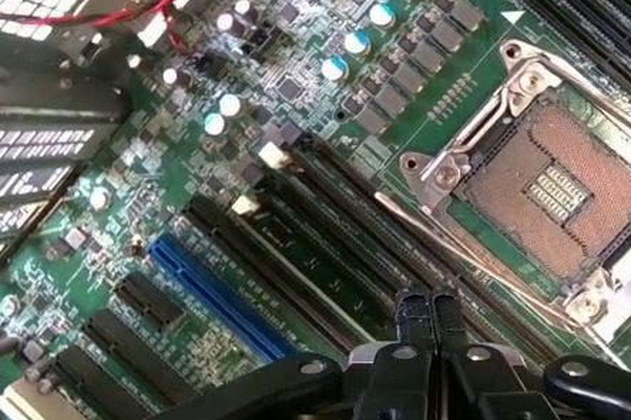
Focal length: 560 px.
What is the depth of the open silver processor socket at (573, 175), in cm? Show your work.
Real size ≈ 7.6 cm
Opposite edges: (490, 268), (629, 113)
Apparent size = √((629 - 490)² + (268 - 113)²) = 208 px
Depth = focal length × real size / apparent size = 560 × 7.6 / 208 = 20.5 cm
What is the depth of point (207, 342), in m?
0.220
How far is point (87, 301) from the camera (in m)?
0.223
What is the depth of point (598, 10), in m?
0.201
